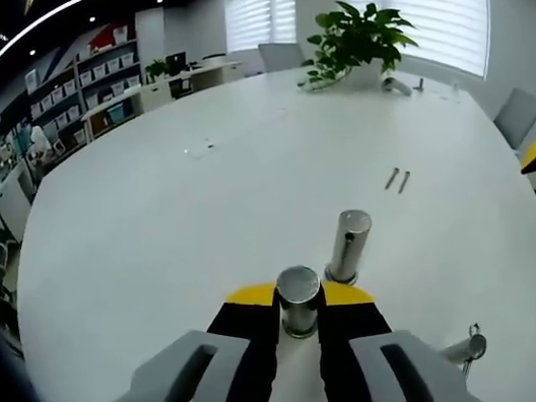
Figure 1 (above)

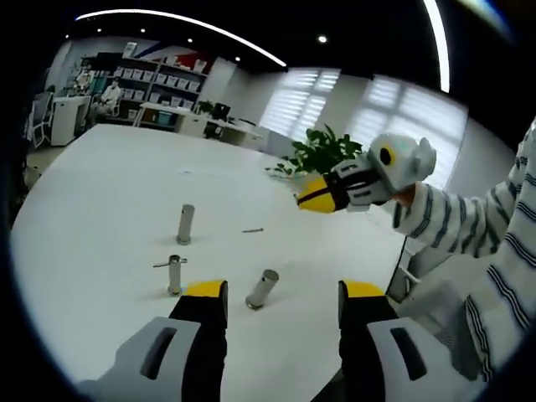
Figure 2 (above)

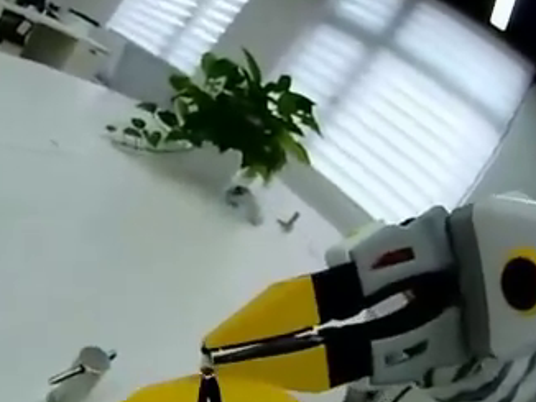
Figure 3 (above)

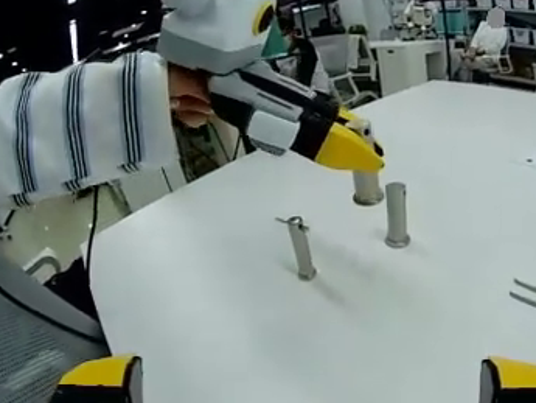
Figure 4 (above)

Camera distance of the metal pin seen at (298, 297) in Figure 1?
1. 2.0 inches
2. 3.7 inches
2.
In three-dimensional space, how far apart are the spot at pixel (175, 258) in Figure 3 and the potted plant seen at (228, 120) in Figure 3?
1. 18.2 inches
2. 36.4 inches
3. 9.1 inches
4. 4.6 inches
1.
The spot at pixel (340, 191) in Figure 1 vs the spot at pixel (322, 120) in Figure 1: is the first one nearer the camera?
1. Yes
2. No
1.
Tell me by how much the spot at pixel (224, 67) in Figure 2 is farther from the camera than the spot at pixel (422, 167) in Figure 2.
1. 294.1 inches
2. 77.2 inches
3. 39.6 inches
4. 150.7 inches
4.
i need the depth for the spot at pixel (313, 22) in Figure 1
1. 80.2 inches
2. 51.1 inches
1.
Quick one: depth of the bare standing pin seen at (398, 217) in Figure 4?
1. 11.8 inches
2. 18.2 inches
1.
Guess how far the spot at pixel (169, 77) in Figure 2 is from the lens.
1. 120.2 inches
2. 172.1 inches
1.
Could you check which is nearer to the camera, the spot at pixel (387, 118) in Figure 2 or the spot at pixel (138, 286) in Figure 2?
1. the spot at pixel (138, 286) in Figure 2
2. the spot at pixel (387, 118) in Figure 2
1.
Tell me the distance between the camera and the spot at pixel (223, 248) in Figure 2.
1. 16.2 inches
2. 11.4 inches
2.
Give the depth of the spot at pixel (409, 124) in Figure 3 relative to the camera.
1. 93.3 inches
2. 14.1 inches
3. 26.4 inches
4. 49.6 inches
1.
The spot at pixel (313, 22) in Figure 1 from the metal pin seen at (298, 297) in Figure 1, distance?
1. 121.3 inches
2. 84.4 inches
1.
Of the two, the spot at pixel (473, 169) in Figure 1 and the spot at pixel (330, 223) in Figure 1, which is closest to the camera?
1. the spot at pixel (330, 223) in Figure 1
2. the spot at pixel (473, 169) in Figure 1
1.
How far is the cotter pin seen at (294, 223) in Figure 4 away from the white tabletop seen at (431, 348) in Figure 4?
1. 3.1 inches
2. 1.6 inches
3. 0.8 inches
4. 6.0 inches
4.
